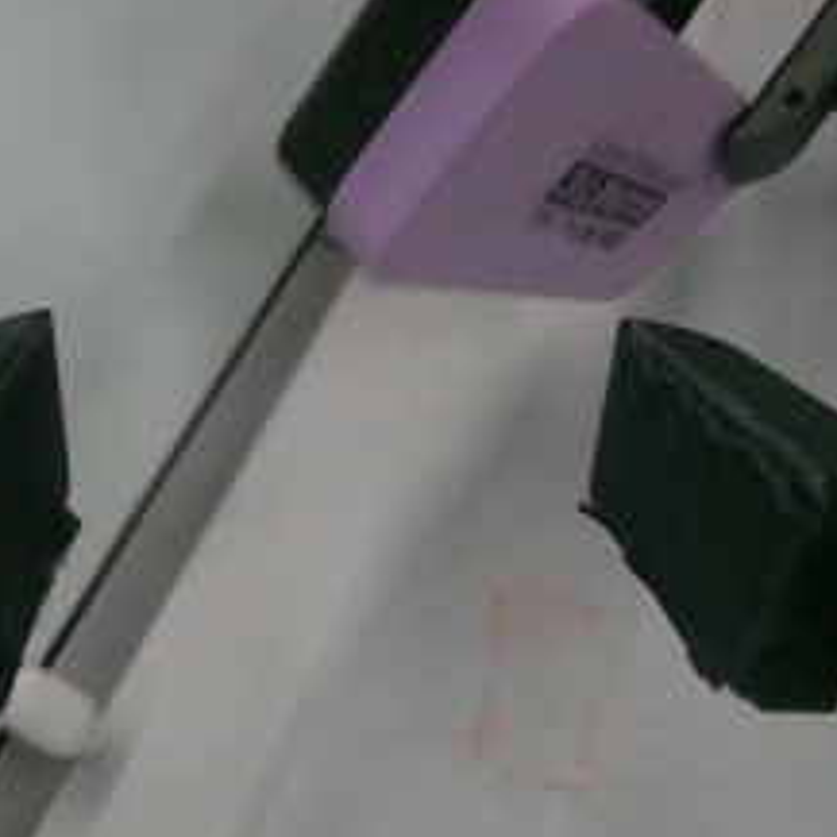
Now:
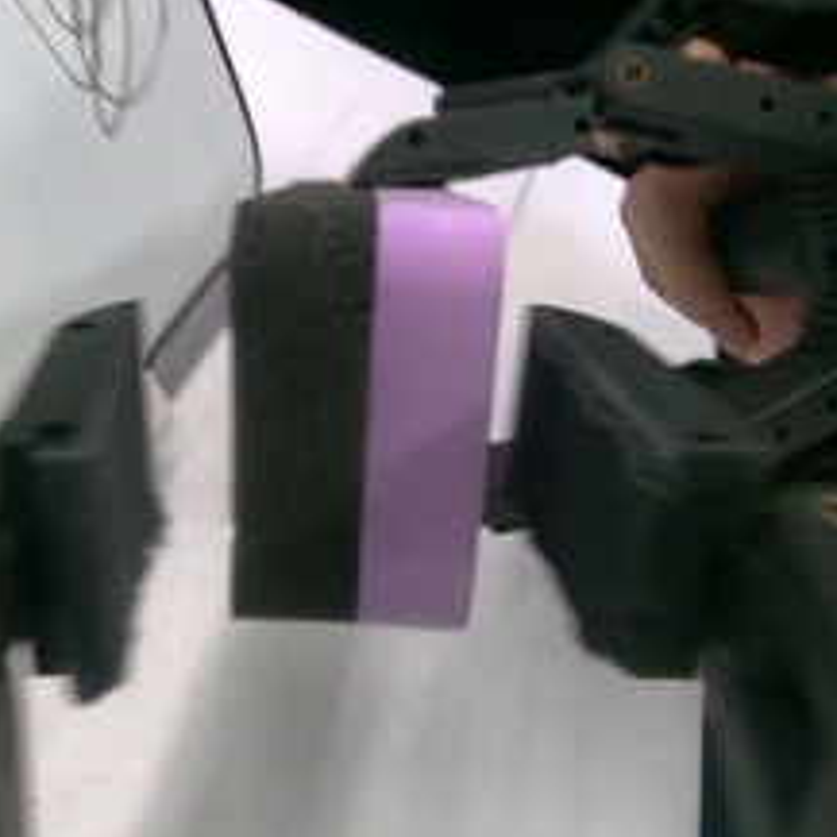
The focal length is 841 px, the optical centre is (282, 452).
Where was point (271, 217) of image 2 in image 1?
moved
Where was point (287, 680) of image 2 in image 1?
[538, 409]
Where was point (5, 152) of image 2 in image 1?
out of view
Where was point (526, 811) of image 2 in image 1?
hidden
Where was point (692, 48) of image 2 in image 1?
out of view
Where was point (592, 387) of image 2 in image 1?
on the gripper
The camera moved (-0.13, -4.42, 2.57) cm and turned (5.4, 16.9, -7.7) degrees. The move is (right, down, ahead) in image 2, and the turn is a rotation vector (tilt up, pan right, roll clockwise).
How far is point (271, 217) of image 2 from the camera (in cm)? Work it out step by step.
Match in image 1: it moved, so can't triangulate
Depth ≈ 9.6 cm
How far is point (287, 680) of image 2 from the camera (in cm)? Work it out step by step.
Match in image 1: (538, 409)
Lens distortion: small
Corrected for the turn = (538, 409) rotated by (-5.4, -16.9, 7.7) degrees = (281, 506)
Disparity in y = 506 - 680 = -174 px
Pixels from centre = 506 - 452 = 54 px
Depth = (focal length · move down - pixels from centre · move ahead) / disparity = (841 · (-4.42) - 54 · 2.57) / (-174) = (-3717.22 - 138.78) / (-174) = -3856 / (-174) = 22.2 cm
